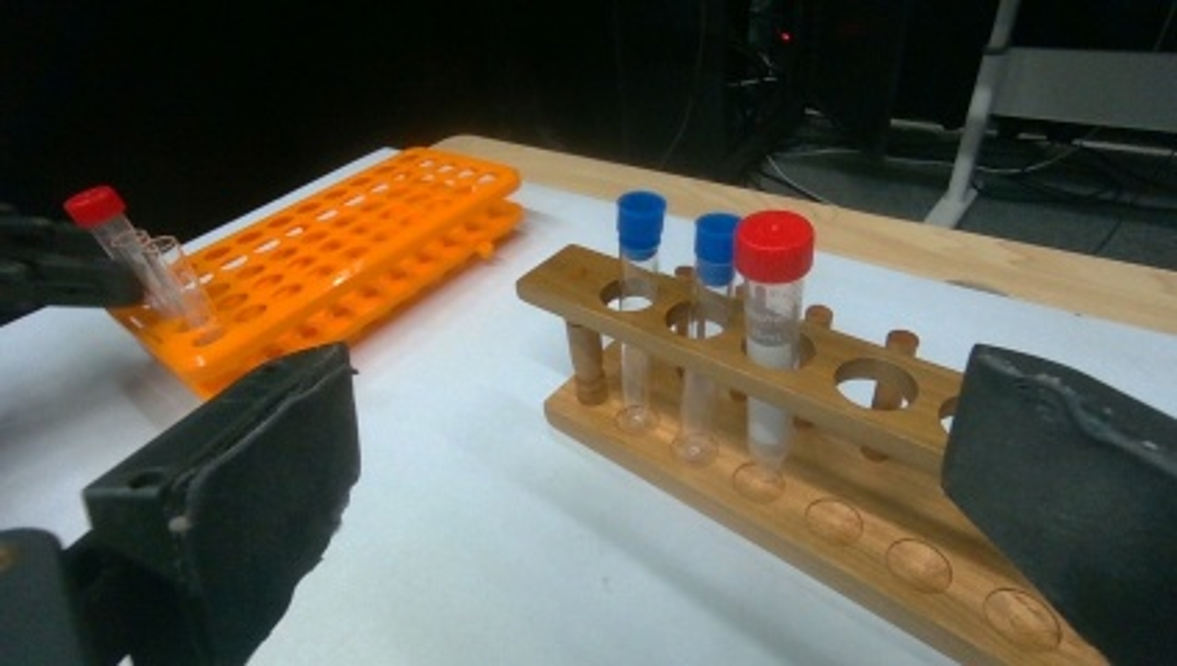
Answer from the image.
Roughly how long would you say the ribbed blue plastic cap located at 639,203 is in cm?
2.2
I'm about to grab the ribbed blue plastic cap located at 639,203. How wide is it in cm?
1.4
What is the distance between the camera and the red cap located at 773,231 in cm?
16.0
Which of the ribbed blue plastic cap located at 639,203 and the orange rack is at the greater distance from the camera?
orange rack
